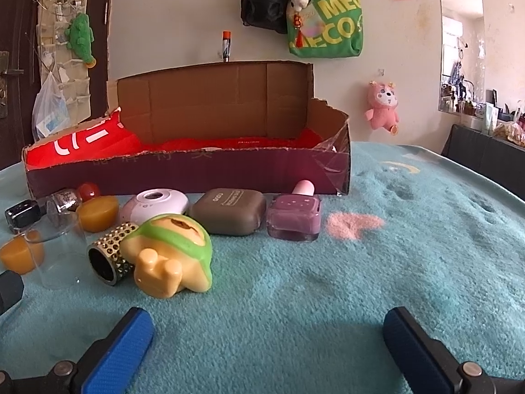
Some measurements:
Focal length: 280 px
Estimate the brown case at <229, 212>'s real width, not how big it looks in the image.
Options: 13 millimetres | 49 millimetres | 26 millimetres
-> 49 millimetres
how far away is the brown case at <229, 212> from the box at <234, 99>
Options: 608 millimetres | 334 millimetres
-> 334 millimetres
What's the depth of the green-and-yellow toy at <80, 35> in this frame?
Options: 766 millimetres | 509 millimetres | 1152 millimetres | 339 millimetres
-> 766 millimetres
